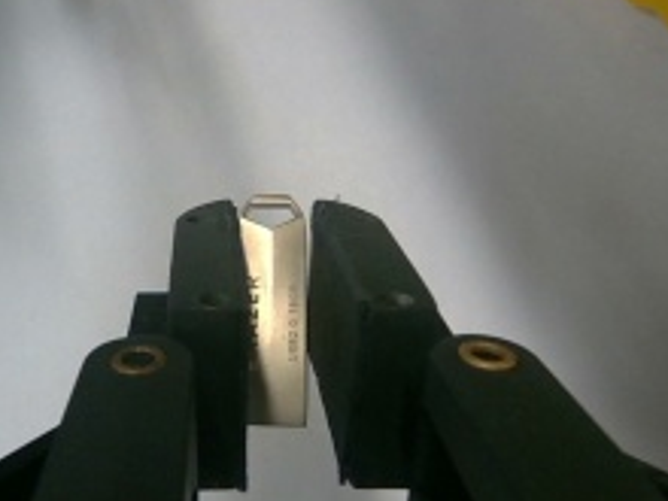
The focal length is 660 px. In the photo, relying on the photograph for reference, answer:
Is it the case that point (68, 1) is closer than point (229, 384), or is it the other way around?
point (229, 384)

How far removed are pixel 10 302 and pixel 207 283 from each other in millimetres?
179

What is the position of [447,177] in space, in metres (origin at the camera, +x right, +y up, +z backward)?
(0.033, 0.022, -0.210)

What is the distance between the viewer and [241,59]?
0.239m

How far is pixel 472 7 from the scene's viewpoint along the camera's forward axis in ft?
0.739

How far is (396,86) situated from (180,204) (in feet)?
0.270

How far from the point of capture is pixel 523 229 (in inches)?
7.90

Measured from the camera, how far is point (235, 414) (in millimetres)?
81

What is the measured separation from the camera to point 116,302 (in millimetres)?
221

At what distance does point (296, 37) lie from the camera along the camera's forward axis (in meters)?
0.237

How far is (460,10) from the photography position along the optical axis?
226 mm

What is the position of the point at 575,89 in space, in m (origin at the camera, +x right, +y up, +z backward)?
(0.069, 0.047, -0.210)

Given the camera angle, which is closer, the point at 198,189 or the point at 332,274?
the point at 332,274

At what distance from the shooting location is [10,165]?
0.248 meters

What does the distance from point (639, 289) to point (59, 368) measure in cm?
18.1

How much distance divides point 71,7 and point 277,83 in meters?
0.105

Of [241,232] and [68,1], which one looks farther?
[68,1]
